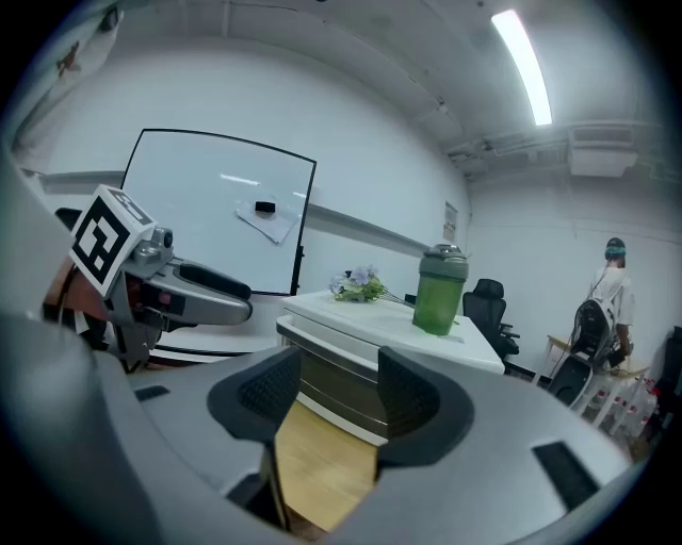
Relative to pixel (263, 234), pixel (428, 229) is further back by 962 mm.
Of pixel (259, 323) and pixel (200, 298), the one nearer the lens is pixel (200, 298).
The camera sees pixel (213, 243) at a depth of 746 mm.
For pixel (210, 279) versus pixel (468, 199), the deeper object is pixel (468, 199).
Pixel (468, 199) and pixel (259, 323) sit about 3676 mm from each other.
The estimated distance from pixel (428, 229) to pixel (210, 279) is 2161 mm.
